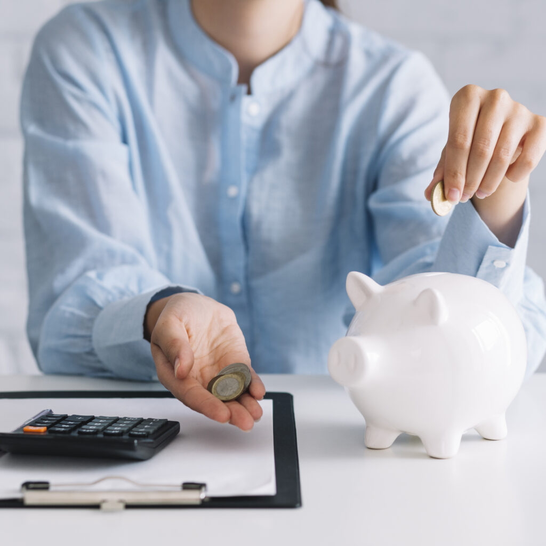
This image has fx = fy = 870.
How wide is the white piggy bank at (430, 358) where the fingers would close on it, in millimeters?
Around 120 mm, I'd say.
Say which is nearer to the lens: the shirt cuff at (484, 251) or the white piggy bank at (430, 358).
the white piggy bank
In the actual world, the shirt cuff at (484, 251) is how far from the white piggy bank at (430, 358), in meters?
It comes to 0.213 m.
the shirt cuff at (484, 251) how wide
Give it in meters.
0.078 m wide.
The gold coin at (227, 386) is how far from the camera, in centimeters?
About 61.9 cm.
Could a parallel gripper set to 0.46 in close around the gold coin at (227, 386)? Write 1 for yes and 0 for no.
0
